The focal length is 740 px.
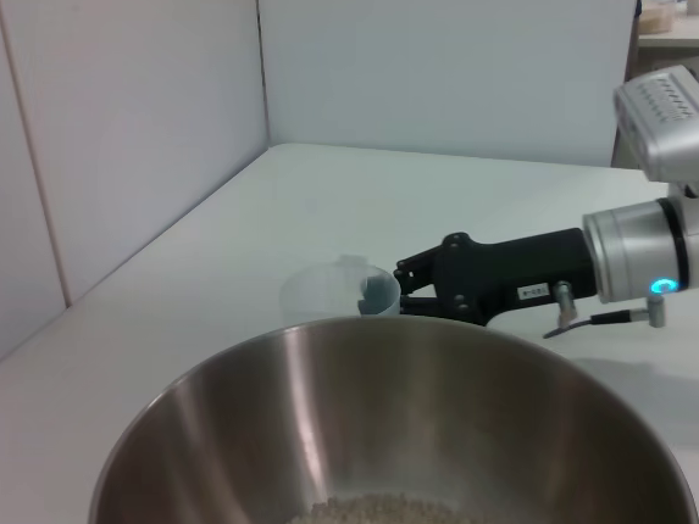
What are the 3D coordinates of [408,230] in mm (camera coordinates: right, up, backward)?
(54, 29, -682)

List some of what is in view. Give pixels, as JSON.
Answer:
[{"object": "clear grain cup", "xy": [333, 291]}]

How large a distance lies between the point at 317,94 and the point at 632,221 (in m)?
0.500

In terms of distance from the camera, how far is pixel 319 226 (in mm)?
699

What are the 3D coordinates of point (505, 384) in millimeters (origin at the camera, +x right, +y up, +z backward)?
(80, -63, -382)

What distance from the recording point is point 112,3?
1.929ft

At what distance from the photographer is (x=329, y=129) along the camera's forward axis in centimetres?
88.5

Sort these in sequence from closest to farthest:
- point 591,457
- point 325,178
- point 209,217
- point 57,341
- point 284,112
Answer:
1. point 591,457
2. point 57,341
3. point 209,217
4. point 325,178
5. point 284,112

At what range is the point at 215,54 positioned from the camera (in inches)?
29.77

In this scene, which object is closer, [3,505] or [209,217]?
[3,505]

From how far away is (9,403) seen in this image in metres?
0.477

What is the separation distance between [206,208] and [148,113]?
122 millimetres

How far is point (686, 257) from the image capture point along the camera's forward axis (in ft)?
1.406

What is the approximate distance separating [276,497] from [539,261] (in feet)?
0.680

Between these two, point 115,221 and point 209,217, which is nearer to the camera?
point 115,221

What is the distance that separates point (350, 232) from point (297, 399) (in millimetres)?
310

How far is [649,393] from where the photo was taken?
0.468 meters

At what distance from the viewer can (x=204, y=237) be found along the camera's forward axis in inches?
26.97
